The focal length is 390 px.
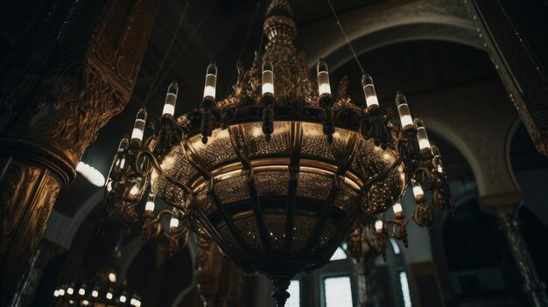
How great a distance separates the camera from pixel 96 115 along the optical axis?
8.84ft

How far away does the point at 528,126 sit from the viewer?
309 cm

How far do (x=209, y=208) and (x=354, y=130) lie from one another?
116 cm

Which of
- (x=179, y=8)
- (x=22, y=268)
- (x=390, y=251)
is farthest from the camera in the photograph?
(x=390, y=251)

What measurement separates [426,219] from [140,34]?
2.74m

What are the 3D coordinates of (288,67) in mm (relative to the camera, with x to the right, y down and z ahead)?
(116, -690, 3162)

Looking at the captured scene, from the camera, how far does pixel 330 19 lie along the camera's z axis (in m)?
6.33

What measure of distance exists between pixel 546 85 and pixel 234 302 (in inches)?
158

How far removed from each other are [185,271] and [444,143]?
8.68 meters

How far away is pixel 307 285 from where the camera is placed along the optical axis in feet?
32.2

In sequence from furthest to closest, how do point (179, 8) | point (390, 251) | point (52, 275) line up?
point (390, 251), point (52, 275), point (179, 8)

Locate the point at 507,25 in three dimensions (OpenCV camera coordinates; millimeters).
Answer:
(2075, -1137, 3498)

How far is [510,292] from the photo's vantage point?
391 inches

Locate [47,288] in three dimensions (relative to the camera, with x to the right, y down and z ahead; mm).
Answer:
(-4016, 2393, 6980)

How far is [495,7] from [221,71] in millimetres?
4129

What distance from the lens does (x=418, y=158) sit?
98.3 inches

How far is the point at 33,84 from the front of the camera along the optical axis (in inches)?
100

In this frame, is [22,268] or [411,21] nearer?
[22,268]

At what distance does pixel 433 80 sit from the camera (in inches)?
292

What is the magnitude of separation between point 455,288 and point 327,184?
1057 cm

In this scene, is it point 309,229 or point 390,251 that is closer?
point 309,229

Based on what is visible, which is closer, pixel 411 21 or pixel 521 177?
pixel 411 21

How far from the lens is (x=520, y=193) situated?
586 centimetres
